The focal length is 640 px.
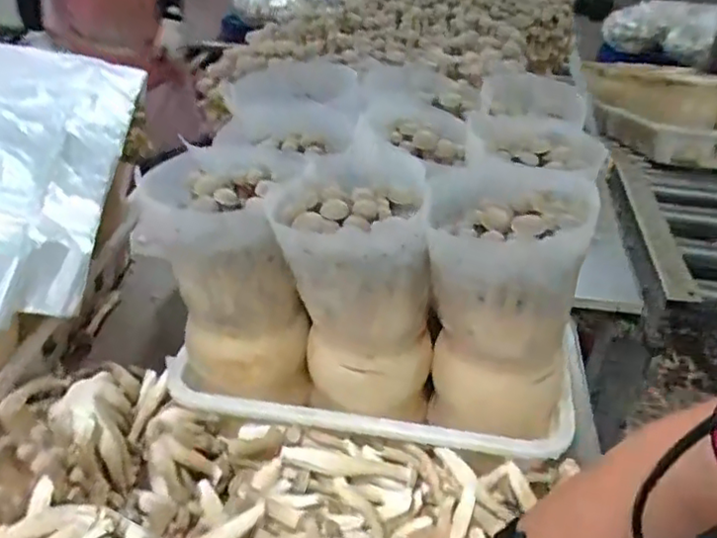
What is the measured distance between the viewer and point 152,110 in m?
2.146

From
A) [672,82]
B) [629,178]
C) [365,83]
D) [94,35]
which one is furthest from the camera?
[94,35]

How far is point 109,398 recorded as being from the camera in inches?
27.23

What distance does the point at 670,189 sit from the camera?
4.497ft

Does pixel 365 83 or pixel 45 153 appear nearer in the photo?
pixel 45 153

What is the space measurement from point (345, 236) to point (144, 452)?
37.6 centimetres

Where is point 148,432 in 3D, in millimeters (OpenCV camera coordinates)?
(-233, 182, 712)

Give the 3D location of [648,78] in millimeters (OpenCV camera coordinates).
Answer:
(826, -543, 1824)

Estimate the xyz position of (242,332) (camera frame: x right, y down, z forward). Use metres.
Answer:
(-0.120, 0.066, 0.662)

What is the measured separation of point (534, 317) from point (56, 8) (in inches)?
72.12

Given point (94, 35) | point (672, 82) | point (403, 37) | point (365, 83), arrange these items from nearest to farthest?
1. point (365, 83)
2. point (403, 37)
3. point (672, 82)
4. point (94, 35)

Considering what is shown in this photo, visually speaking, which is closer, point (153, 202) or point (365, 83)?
point (153, 202)

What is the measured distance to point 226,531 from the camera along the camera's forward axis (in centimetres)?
57.7

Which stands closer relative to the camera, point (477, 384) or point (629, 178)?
point (477, 384)

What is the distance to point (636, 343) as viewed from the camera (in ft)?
3.511

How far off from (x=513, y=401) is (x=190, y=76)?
1745 millimetres

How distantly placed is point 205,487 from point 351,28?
2.736 feet

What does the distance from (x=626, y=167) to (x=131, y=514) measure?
1.209 m

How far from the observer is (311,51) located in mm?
1040

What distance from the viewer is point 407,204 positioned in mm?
630

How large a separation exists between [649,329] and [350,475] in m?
0.636

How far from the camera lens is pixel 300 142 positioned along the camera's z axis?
724 millimetres

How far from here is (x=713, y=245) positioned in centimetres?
122.5
